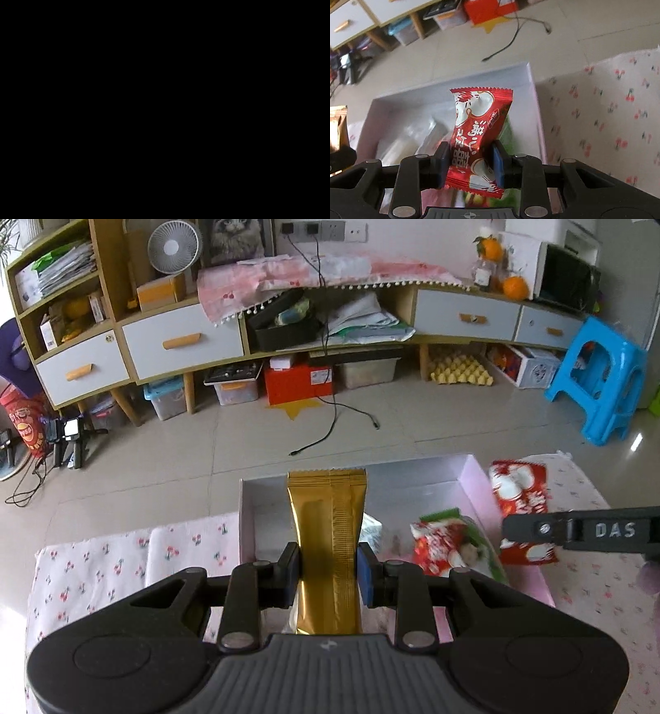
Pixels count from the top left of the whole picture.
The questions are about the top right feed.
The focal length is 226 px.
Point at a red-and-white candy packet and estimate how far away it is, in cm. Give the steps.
Location: (479, 125)
Opposite edges: (477, 194), (481, 87)
Size in pixels = sqrt((481 - 477)**2 + (194 - 87)**2) = 107 px
Actual size ~ 6.9 cm
Depth = focal length * actual size / size in pixels = 226 * 6.9 / 107 = 14.6 cm
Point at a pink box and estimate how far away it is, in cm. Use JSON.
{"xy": [534, 89], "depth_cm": 24.3}
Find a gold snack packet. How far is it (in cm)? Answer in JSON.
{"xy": [335, 129], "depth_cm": 18.6}
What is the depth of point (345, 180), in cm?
7.2
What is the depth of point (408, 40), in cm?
115.3
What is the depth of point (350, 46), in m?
1.163
